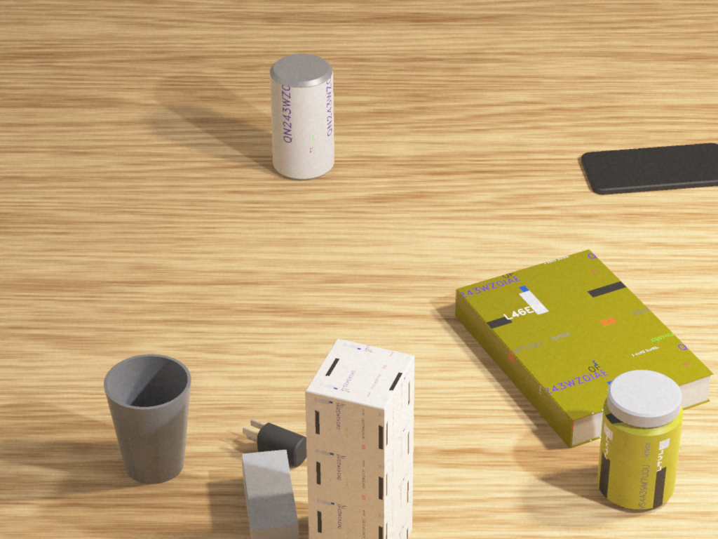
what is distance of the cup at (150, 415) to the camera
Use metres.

1.73 m

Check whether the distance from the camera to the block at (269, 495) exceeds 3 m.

No

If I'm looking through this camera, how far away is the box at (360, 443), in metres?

1.60 m

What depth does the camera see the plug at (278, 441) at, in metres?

1.79 m

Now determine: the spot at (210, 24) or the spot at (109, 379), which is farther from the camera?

The spot at (210, 24)

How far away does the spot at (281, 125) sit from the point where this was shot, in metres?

2.14 m

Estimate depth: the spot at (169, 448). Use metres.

1.76 m

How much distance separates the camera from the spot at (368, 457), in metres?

1.61 m

